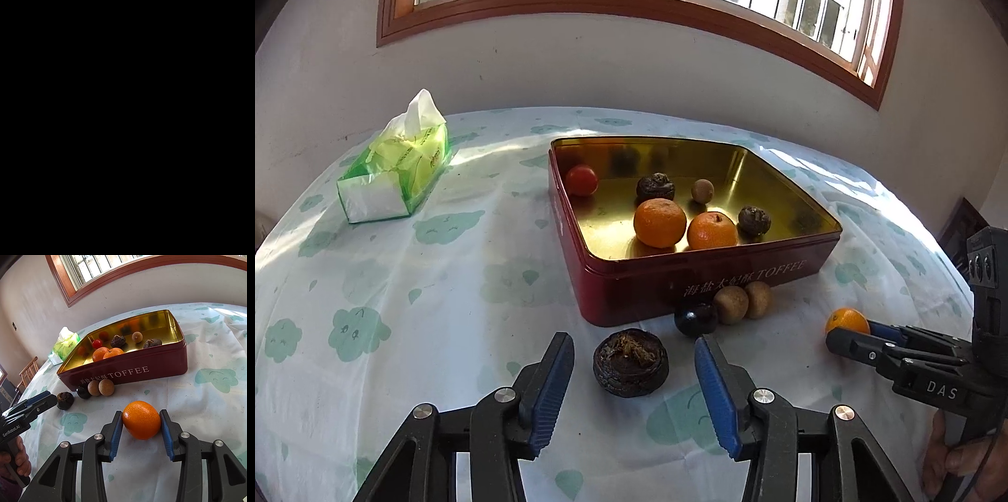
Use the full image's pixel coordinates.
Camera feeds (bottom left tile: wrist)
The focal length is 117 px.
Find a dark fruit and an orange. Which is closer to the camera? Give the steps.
Dark fruit: pixel (65, 400), depth ≈ 16.9 cm
Orange: pixel (142, 420), depth ≈ 10.0 cm
Comparison: 10.0 < 16.9
Answer: orange
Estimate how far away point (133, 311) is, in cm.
49.2
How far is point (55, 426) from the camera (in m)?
0.163
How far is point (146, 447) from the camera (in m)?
0.108
